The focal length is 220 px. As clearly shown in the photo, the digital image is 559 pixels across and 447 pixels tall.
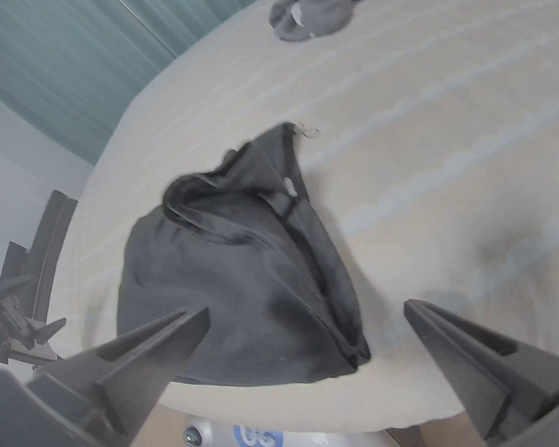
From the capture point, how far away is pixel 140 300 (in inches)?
8.98

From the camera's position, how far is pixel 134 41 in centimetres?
108.0

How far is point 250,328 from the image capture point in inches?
5.74

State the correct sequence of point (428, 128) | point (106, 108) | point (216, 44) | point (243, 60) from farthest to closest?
point (106, 108) > point (216, 44) > point (243, 60) > point (428, 128)

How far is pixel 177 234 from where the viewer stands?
225 mm

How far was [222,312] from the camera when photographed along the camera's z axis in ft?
0.526

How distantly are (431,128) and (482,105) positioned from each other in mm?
53

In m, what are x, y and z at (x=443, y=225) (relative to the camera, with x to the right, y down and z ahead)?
(0.104, 0.004, 0.119)

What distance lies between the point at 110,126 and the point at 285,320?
95.64 inches

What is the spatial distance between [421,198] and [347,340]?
4.11 inches

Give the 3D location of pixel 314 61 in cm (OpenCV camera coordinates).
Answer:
(4.6, -23.0, 26.1)

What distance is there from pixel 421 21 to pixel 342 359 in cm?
38.5

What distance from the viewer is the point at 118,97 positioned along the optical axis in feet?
4.759

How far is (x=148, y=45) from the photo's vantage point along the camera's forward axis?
113.8 centimetres

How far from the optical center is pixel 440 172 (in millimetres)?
129

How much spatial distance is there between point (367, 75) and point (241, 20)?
0.814m

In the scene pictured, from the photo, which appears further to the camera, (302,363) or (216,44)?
(216,44)

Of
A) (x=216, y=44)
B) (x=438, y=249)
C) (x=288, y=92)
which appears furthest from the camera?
(x=216, y=44)

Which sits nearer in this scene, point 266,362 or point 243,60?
point 266,362

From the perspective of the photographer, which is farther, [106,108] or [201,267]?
[106,108]

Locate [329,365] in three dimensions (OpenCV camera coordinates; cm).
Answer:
(2.8, 8.5, 11.8)

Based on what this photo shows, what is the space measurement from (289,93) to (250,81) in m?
0.123

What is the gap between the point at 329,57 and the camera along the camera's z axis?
247 mm
